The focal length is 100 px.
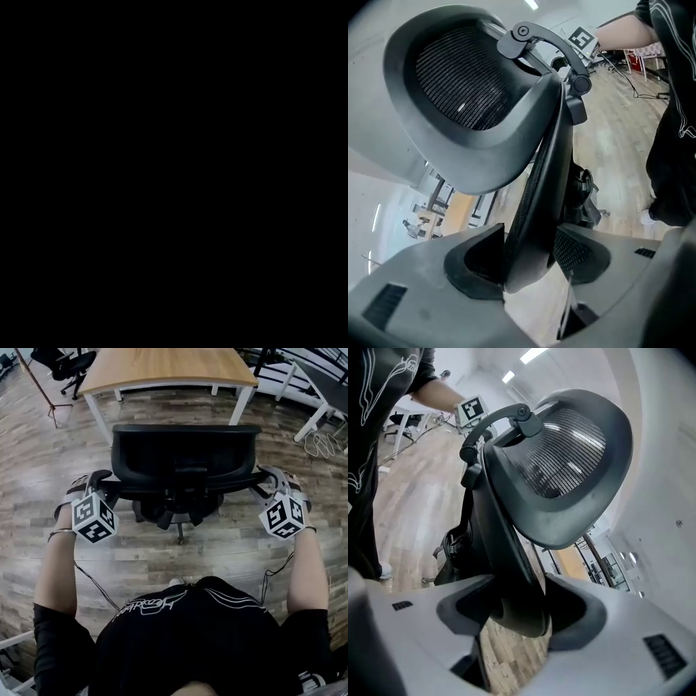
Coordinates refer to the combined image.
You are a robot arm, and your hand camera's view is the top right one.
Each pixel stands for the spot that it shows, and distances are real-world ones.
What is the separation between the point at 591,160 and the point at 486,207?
1848 mm

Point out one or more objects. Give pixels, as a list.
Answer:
- headrest (459, 94)

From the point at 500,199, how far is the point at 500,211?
0.234m

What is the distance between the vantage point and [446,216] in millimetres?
1154

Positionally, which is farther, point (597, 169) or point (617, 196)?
point (597, 169)

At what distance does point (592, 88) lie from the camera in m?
1.590

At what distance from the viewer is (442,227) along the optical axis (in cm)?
104.8

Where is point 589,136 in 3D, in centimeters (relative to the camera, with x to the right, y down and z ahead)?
(89.7, -50.4, 116.7)

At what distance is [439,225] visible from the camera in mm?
2783

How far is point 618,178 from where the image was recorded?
0.730m

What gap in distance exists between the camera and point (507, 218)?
145.6 centimetres

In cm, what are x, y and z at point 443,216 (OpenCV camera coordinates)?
(-123.7, 65.8, 133.4)

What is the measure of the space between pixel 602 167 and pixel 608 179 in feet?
0.484

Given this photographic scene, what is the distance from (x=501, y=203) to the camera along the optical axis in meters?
1.723

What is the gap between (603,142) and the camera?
0.981m

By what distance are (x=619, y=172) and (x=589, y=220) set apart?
71.0 centimetres
